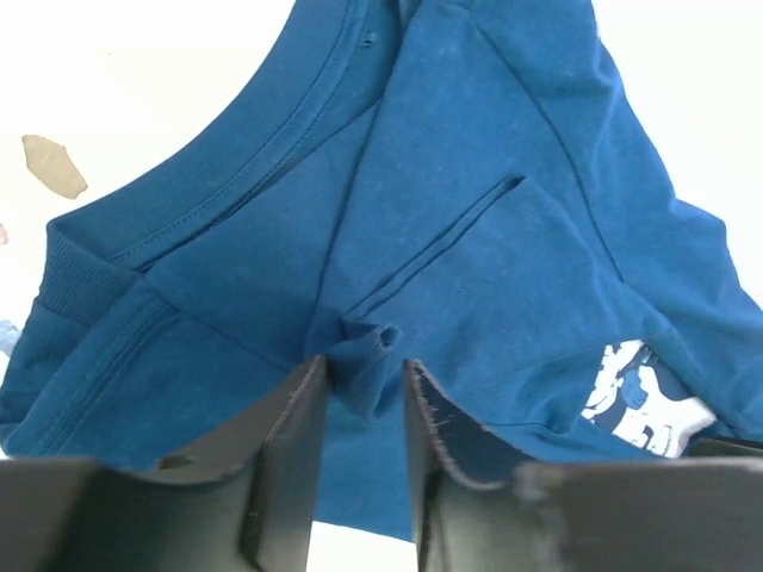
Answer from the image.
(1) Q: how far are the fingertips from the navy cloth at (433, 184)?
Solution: About 87 mm.
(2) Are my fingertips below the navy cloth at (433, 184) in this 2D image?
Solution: Yes.
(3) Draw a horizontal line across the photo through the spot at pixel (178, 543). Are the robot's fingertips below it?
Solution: No.
